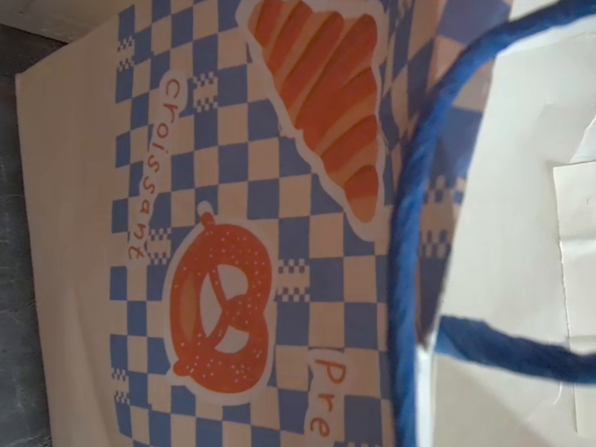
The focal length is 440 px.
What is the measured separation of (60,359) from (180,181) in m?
0.13

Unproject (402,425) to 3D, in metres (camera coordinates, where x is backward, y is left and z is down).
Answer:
(-0.074, -0.018, 0.033)

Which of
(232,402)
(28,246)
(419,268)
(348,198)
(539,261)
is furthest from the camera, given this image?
(28,246)

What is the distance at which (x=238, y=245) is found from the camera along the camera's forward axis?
0.16 metres

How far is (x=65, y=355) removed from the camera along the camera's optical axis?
0.25m

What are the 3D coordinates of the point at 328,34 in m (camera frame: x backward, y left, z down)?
(-0.129, -0.010, -0.050)

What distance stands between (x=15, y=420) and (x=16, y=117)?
15.4cm

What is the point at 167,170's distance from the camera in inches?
7.23

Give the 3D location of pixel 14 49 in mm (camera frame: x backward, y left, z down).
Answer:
(-307, 149, -91)

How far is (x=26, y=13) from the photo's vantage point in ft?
0.96

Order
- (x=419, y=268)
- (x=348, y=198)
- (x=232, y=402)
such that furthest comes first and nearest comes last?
(x=232, y=402), (x=348, y=198), (x=419, y=268)

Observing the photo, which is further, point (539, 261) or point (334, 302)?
point (539, 261)

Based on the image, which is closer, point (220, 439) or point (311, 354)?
point (311, 354)

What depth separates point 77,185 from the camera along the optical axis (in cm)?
23.9

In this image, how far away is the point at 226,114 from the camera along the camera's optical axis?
0.16 meters

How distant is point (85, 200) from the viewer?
23.2 cm

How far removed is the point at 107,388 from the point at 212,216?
0.10 metres

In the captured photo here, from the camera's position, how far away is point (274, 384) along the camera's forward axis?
0.479 feet

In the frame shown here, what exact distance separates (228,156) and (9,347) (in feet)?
0.64

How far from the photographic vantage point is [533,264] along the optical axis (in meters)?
0.22

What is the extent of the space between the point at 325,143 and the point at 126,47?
11.2 centimetres

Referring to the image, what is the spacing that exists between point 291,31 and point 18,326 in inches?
9.17

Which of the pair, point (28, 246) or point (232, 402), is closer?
point (232, 402)
